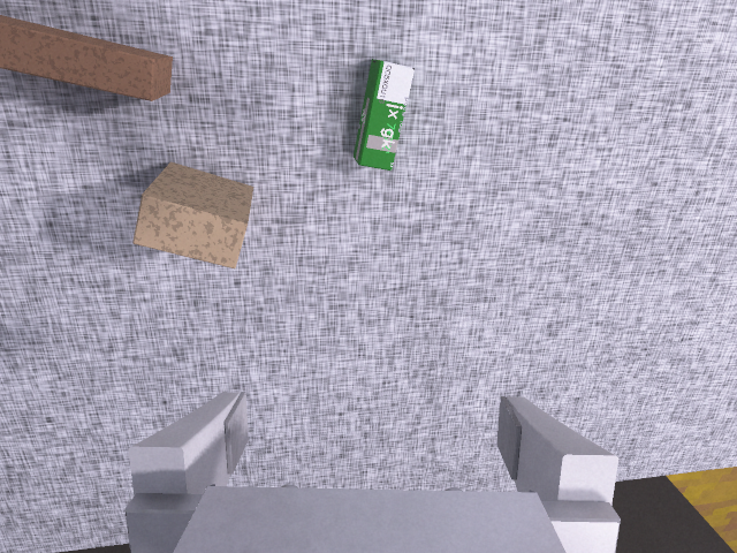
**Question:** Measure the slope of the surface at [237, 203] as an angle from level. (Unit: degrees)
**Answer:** around 90 degrees

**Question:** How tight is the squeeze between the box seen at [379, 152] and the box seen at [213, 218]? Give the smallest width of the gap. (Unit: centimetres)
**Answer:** around 7.0cm

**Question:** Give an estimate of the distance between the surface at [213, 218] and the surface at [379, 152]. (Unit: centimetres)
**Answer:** around 11.2cm

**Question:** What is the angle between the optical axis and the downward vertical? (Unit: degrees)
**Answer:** around 28 degrees

